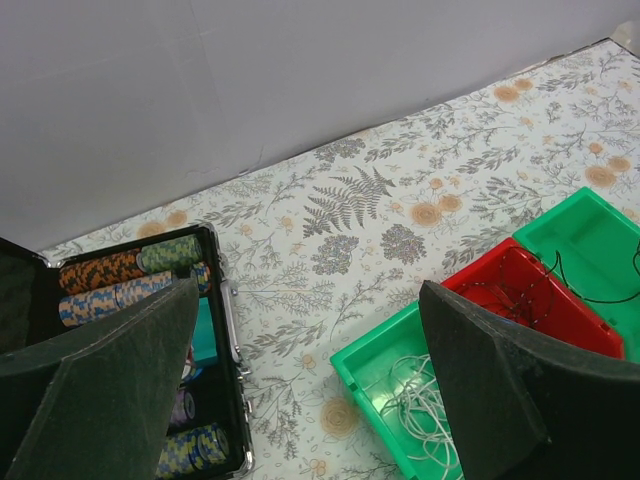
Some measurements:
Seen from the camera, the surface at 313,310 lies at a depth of 48.3 cm.
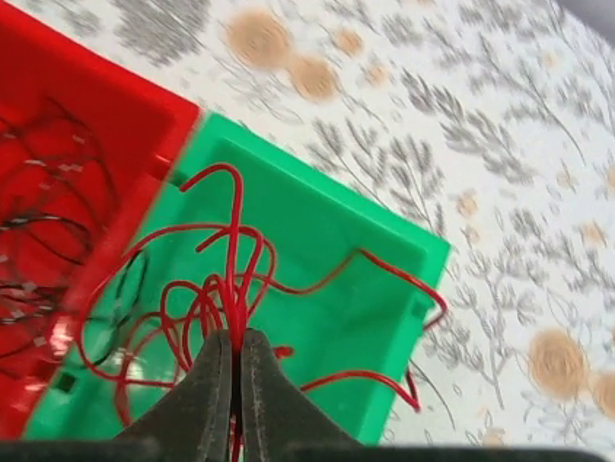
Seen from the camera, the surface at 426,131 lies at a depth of 37.0 cm.
